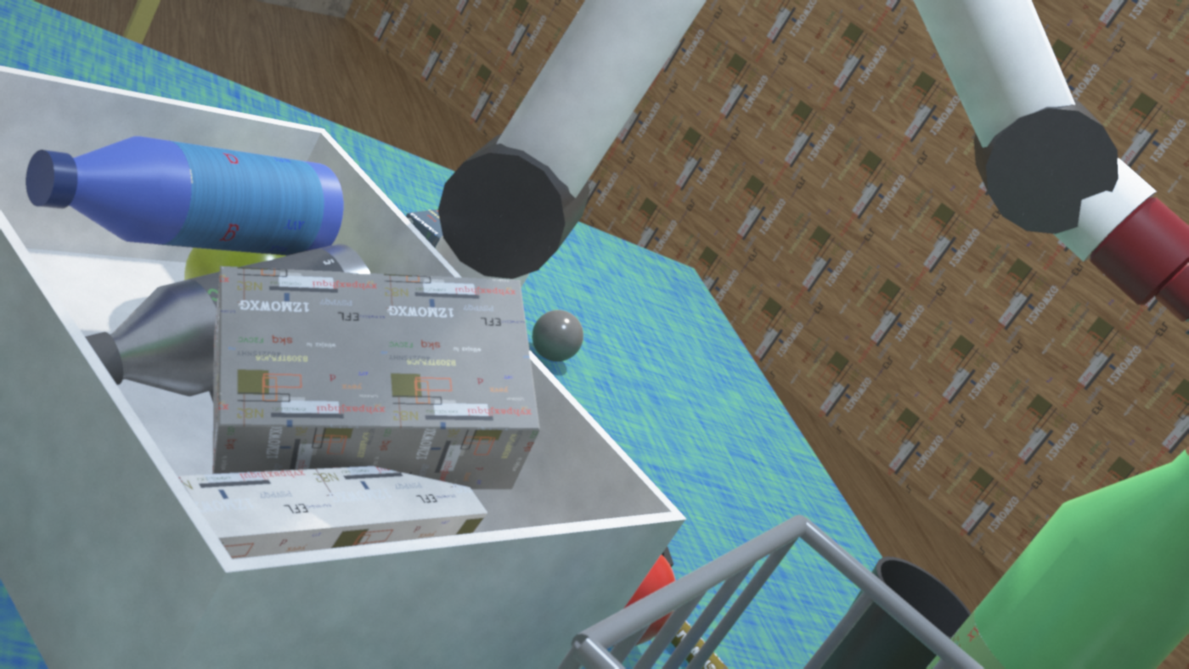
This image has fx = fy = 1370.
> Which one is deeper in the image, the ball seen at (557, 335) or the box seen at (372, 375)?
The ball is farther.
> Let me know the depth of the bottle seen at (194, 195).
0.753 m or so.
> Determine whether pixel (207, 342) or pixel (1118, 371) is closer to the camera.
Pretty sure it's pixel (207, 342).
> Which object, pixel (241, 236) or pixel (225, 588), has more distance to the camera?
Probably pixel (241, 236).
